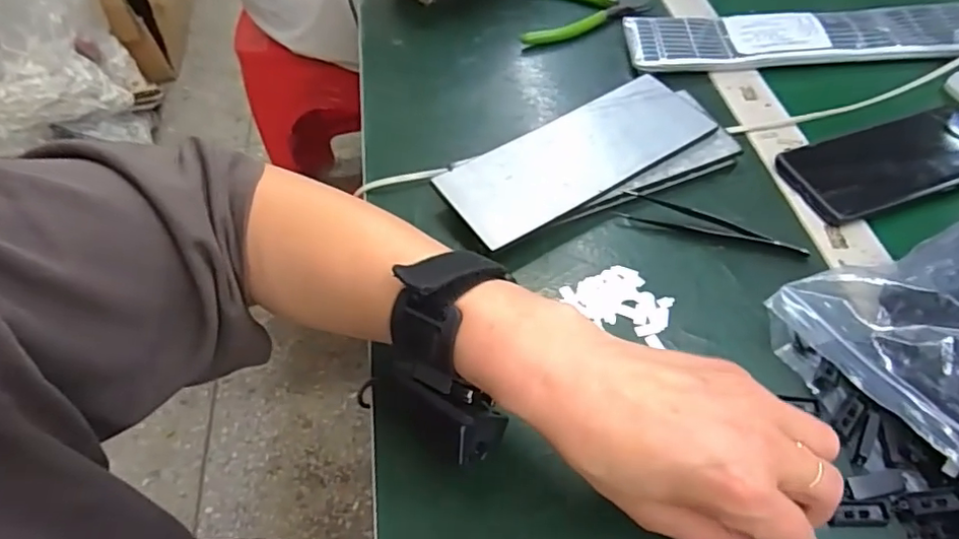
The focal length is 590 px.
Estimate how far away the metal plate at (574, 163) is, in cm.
42.8
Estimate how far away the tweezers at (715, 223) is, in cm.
39.9
